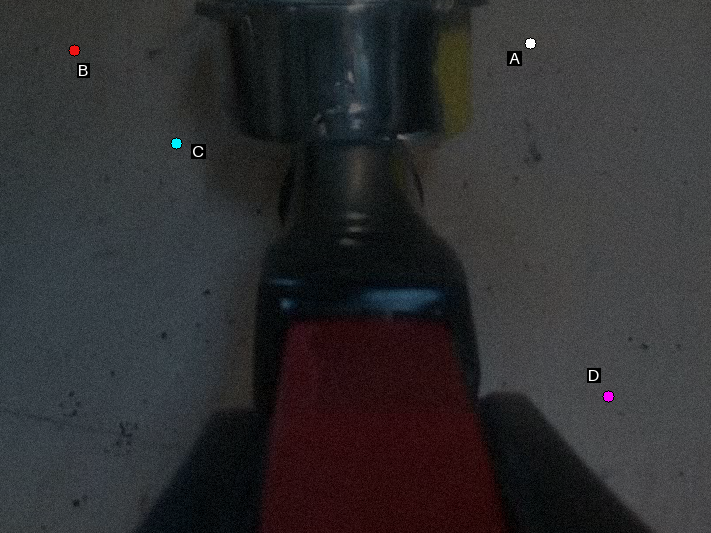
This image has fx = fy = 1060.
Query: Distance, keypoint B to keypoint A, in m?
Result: 0.119
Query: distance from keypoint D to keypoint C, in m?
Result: 0.123
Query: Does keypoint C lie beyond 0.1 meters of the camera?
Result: Yes
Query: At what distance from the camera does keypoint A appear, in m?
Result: 0.286
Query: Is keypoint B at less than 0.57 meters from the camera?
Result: Yes
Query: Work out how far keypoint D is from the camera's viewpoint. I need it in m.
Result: 0.263
